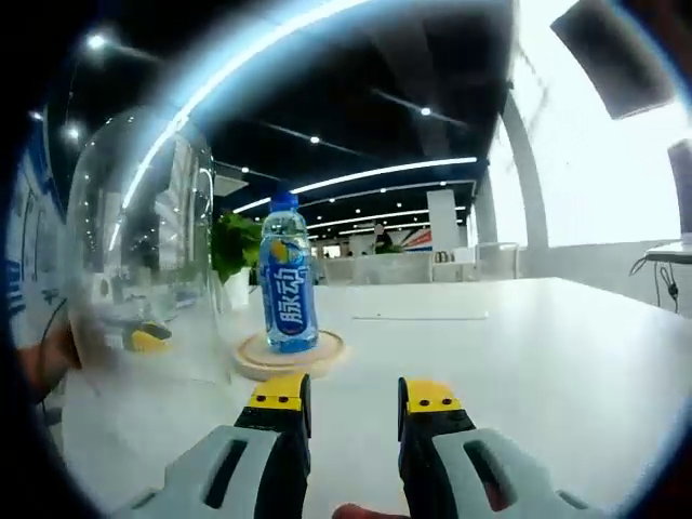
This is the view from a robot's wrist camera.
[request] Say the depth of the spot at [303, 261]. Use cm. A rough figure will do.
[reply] 28
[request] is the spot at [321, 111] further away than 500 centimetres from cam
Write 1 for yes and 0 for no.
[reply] 0
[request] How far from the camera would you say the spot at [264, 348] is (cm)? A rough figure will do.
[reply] 28
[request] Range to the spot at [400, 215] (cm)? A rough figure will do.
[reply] 489
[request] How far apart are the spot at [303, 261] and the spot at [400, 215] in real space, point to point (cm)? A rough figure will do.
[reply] 486
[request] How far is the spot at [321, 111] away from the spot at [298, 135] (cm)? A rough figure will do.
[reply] 56
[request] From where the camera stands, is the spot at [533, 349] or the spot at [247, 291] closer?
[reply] spot at [533, 349]
